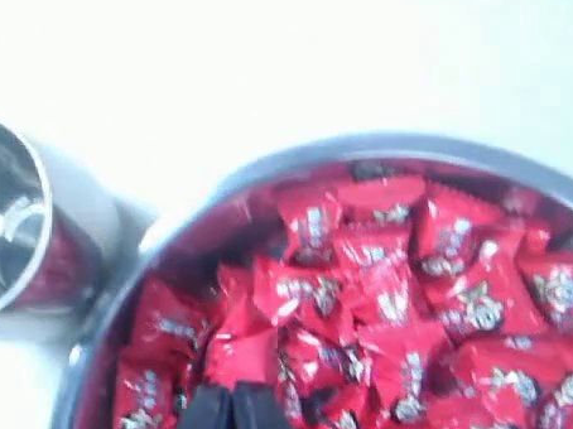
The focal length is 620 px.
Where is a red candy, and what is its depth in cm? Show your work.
Pixel: (569, 282)
Opposite edges: (568, 252), (568, 331)
Size in the image = 331 - 252 = 79 px
Actual size ~ 2.7 cm
Depth = focal length * actual size / size in the image = 620 * 2.7 / 79 = 21.2 cm
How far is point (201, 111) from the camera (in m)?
0.26
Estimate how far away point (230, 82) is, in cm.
26.1
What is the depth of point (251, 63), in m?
0.26
